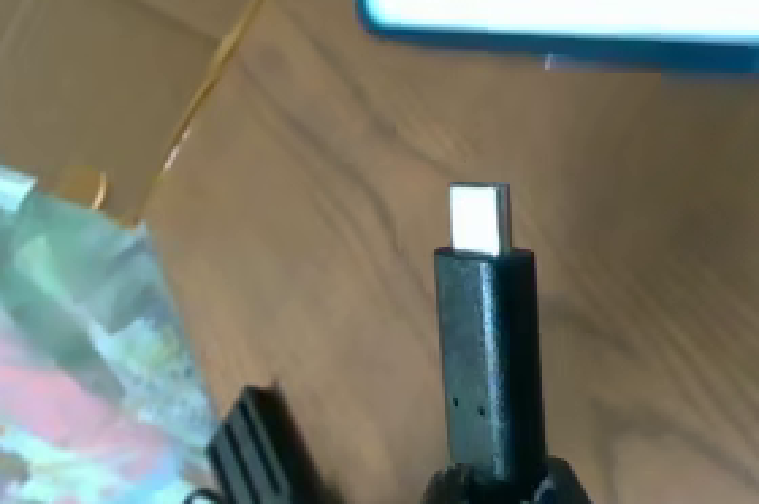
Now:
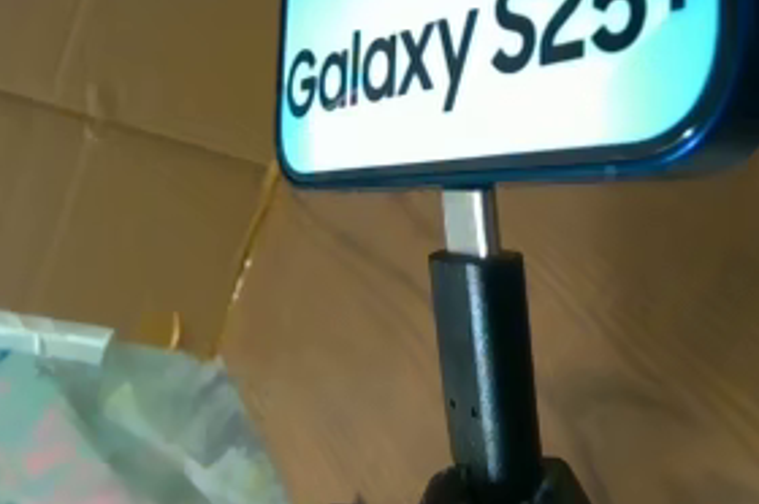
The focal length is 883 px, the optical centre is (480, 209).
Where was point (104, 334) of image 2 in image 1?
[25, 182]
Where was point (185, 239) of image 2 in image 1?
[125, 100]
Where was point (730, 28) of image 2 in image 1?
moved
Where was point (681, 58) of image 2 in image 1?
moved
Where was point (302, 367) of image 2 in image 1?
[232, 247]
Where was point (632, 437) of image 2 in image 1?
[567, 359]
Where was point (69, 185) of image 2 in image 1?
[10, 21]
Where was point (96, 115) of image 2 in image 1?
out of view
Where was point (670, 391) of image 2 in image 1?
[612, 321]
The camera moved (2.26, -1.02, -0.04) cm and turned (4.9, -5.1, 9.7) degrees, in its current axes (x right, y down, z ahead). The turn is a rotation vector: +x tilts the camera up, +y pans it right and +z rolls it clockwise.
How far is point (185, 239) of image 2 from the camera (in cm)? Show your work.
Same point in image 1: (125, 100)
Lens distortion: small
Corrected for the turn = (125, 100) rotated by (-4.9, 5.1, -9.7) degrees = (208, 231)
Disparity in x = 208 − 185 = 23 px
Pixels from centre = 208 − 480 = -272 px
Depth = (focal length × move right − pixels from centre × move ahead) ÷ disparity = (883 × 2.26 − (-272) × (-0.04)) ÷ 23 = (1995.58 − 10.88) ÷ 23 = 1984.7 ÷ 23 = 86.3 cm
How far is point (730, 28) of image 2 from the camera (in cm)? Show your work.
Same point in image 1: it moved, so can't triangulate
Depth by eye ≈ 6.3 cm
